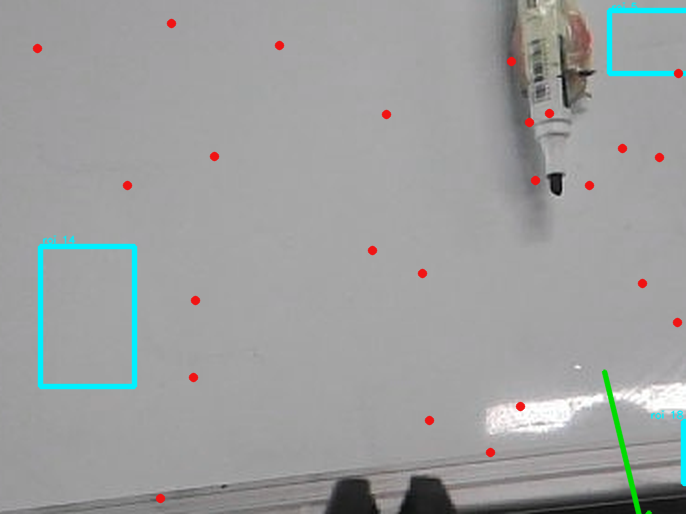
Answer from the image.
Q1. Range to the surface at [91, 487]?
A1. 324 millimeters.

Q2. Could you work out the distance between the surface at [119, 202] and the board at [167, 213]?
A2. 19 millimeters.

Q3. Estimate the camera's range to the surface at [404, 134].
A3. 350 millimeters.

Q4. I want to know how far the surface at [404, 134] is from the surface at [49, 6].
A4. 153 millimeters.

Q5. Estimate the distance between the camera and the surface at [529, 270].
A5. 331 millimeters.

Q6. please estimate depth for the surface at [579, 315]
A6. 325 millimeters.

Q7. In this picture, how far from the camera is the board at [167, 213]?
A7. 349 millimeters.

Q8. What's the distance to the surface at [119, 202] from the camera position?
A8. 352 millimeters.

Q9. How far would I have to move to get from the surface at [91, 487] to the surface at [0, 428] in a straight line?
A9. 40 millimeters.

